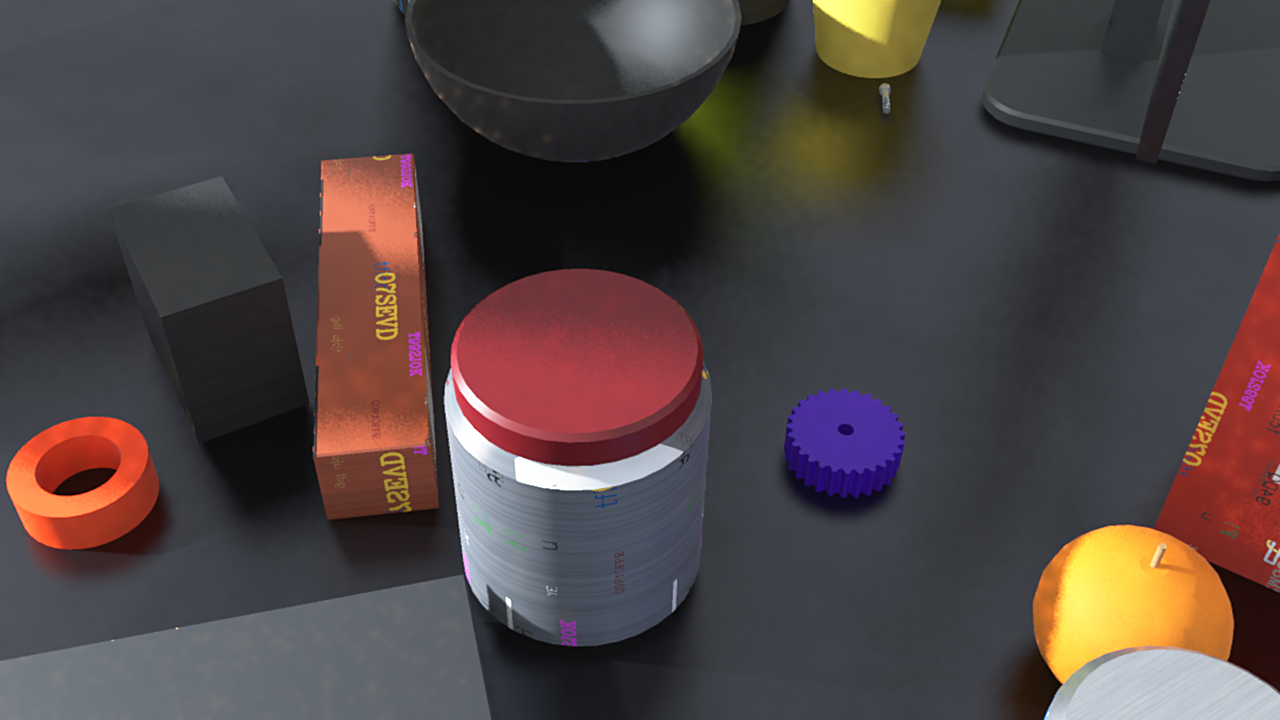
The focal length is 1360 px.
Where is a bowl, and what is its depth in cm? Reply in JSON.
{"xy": [573, 68], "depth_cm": 76.4}
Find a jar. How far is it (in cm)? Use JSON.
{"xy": [579, 454], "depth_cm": 42.1}
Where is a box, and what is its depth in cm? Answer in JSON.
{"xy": [373, 342], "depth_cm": 55.2}
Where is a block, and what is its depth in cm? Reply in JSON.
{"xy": [212, 307], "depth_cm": 52.3}
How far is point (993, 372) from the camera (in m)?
0.598
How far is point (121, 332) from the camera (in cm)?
60.9
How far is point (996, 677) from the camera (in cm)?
48.4
